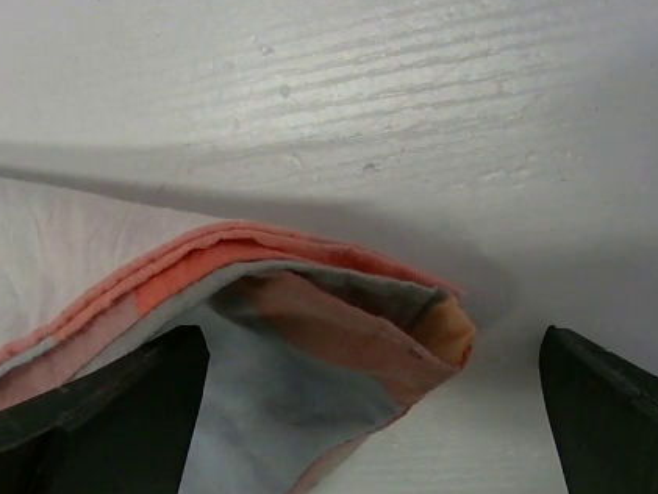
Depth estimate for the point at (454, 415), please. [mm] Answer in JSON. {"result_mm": 158}
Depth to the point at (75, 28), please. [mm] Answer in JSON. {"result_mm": 174}
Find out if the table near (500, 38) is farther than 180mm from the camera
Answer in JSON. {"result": false}
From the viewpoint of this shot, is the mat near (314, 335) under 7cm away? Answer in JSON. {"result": false}
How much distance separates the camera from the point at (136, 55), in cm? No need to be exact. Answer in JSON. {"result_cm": 17}
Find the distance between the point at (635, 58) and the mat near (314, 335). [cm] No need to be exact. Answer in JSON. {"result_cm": 9}
